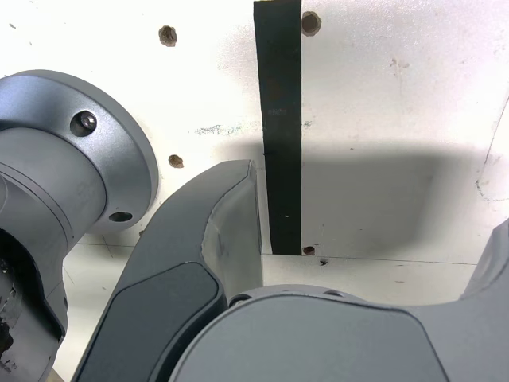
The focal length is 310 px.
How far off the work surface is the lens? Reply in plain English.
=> The camera is at 6.0 inches.
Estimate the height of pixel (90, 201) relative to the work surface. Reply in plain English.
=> It's 1.2 inches up.
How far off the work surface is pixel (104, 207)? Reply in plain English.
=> Its height is 0.7 inches.
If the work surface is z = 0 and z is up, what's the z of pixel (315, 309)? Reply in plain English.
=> It's 4.6 inches up.
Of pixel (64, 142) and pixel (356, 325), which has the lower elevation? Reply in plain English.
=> Pixel (64, 142) is lower.
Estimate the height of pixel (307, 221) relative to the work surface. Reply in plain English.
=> It's 0.0 inches up.
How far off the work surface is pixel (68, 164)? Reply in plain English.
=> Its height is 1.1 inches.
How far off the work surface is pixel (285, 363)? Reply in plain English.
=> Its height is 5.0 inches.
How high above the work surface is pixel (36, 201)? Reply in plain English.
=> It's 2.2 inches up.
